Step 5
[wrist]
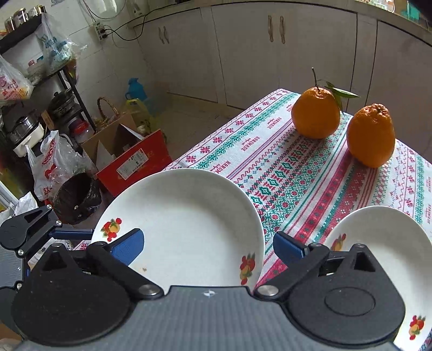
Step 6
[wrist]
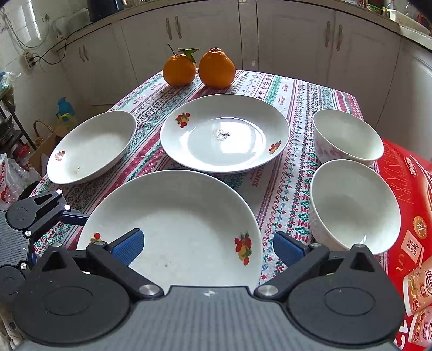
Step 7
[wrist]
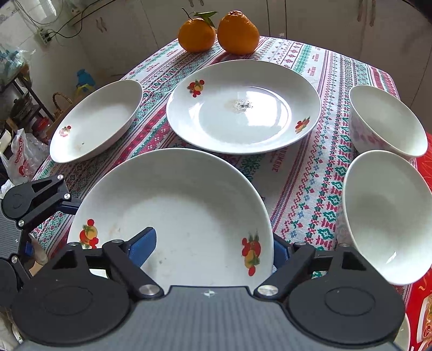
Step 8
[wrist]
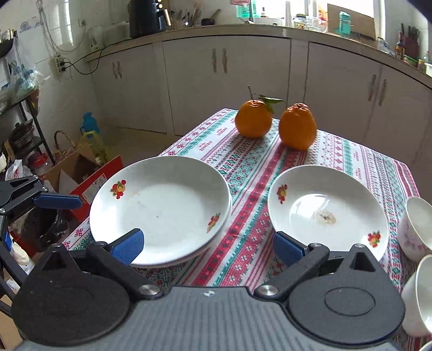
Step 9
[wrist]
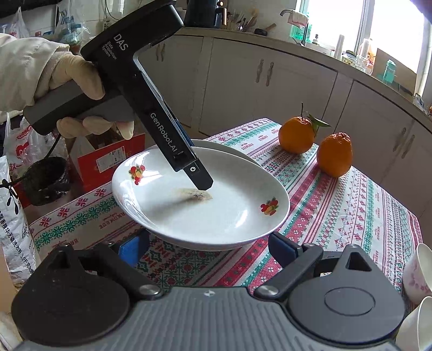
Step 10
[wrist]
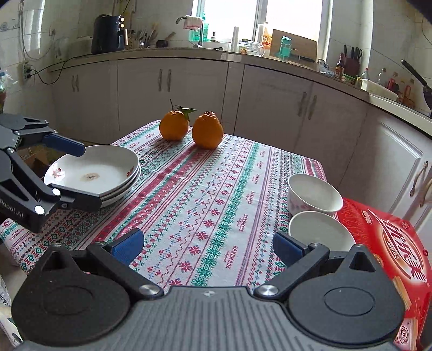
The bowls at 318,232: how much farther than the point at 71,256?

19 centimetres

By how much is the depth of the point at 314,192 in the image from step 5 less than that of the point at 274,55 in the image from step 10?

93 centimetres

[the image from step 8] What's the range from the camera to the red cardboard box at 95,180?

71 centimetres

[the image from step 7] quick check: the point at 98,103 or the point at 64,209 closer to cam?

the point at 64,209

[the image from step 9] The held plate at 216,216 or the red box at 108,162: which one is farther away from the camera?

the red box

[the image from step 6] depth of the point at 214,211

20 centimetres

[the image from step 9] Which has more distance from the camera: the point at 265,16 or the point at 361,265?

the point at 265,16

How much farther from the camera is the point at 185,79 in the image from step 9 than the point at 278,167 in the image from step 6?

100 centimetres

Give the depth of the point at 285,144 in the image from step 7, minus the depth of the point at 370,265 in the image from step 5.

10 centimetres

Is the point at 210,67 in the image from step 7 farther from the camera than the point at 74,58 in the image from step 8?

nope

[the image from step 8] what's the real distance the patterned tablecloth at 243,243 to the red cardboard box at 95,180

69 centimetres

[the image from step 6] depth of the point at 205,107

32 centimetres

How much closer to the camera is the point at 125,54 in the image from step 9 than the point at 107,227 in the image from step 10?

14 centimetres

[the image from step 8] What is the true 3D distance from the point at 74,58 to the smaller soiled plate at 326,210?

187 centimetres

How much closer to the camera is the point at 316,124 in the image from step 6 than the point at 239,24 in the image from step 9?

84 centimetres

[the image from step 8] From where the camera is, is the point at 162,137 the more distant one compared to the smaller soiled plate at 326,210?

yep

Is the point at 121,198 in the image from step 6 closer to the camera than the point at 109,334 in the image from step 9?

nope

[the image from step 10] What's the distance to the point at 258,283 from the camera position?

22 centimetres

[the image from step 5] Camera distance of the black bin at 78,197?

83 centimetres

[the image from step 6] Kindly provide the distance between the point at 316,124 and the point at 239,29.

87 centimetres

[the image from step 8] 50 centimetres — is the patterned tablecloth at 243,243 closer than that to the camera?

yep

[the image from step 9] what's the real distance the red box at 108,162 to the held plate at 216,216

67 centimetres

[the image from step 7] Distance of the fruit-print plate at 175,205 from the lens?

17 centimetres

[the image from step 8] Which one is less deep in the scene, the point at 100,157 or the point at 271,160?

the point at 271,160

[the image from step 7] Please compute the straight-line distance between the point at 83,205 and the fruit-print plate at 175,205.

9 centimetres

